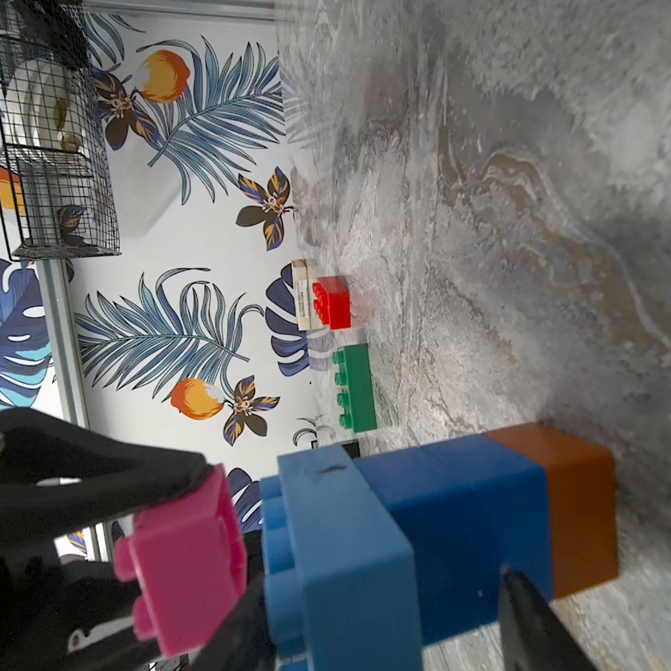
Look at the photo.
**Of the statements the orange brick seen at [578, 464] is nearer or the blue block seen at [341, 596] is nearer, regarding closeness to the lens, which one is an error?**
The orange brick is nearer.

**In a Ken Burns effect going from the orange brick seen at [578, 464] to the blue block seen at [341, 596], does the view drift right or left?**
Left.

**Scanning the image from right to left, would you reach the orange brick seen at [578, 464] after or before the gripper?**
Before.

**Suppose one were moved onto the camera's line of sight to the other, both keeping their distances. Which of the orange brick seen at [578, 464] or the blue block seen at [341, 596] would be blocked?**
The orange brick.

